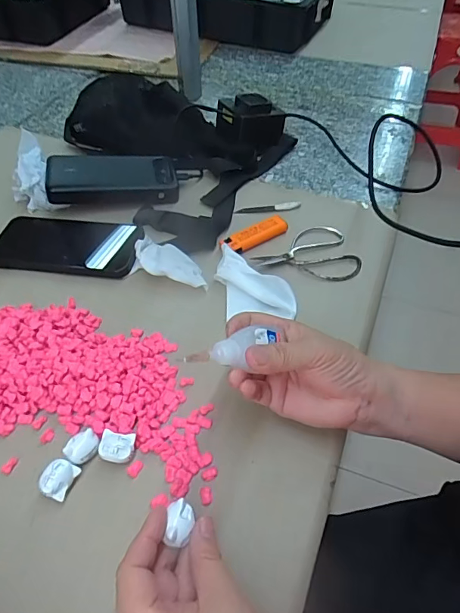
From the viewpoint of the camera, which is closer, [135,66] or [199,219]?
[199,219]

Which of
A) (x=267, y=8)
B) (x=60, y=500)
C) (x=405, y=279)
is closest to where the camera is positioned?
(x=60, y=500)

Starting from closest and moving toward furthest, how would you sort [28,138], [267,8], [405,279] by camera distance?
[28,138], [267,8], [405,279]

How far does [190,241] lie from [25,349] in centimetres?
21.7

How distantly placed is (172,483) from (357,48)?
1.153 meters

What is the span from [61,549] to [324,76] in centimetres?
85.0

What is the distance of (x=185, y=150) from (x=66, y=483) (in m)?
0.454

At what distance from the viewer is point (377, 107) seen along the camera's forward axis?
728 millimetres

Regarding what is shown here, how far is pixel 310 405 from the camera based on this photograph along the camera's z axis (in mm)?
319

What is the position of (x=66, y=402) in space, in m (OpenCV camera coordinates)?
(-0.134, 0.079, 0.355)

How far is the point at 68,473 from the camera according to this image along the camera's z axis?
1.025 ft

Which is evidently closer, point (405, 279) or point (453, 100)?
point (405, 279)

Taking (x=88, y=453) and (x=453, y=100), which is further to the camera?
(x=453, y=100)

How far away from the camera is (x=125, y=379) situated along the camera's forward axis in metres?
0.364

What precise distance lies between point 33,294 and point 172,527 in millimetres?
303

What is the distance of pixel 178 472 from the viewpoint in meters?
0.321

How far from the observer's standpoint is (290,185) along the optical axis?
56.8 centimetres

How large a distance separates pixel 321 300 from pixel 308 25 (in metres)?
0.776

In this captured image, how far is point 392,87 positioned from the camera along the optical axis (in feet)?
2.548

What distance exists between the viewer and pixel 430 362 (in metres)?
1.394

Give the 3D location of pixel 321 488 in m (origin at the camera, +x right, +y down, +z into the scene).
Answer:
(0.067, 0.134, 0.318)

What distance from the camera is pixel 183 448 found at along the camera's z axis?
332 millimetres

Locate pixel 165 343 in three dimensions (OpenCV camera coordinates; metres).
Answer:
(-0.060, 0.035, 0.398)
